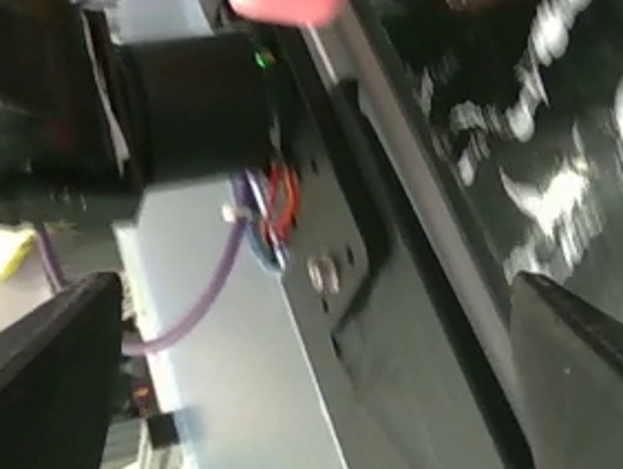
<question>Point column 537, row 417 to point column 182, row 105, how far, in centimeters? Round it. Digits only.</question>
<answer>24</answer>
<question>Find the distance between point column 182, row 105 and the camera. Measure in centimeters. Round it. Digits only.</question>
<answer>33</answer>
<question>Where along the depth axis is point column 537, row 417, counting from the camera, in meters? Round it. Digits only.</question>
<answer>0.13</answer>
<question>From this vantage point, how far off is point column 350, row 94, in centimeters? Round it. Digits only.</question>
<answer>32</answer>
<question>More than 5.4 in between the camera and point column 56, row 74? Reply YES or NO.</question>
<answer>YES</answer>
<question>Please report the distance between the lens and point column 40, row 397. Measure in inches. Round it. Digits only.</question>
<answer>4</answer>
